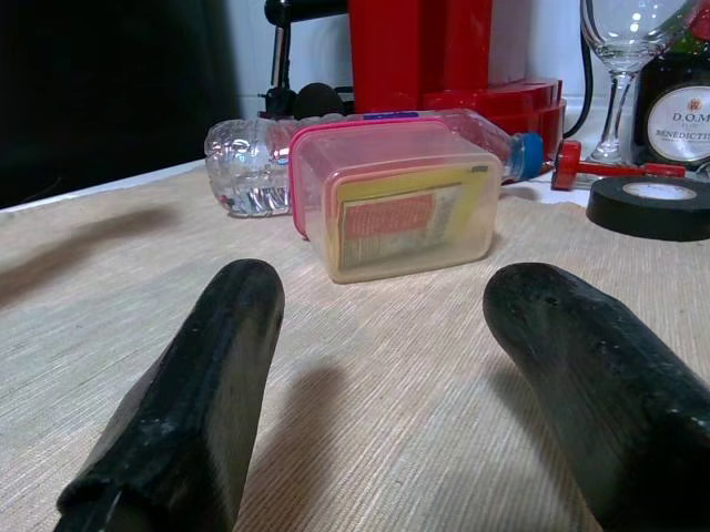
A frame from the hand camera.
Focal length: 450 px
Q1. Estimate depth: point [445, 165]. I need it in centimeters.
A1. Estimated at 19.1 cm.

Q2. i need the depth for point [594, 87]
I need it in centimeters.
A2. Maybe 39.1 cm.

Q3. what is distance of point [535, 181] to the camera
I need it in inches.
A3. About 13.3 in.

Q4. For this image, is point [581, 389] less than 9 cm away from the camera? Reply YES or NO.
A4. YES.

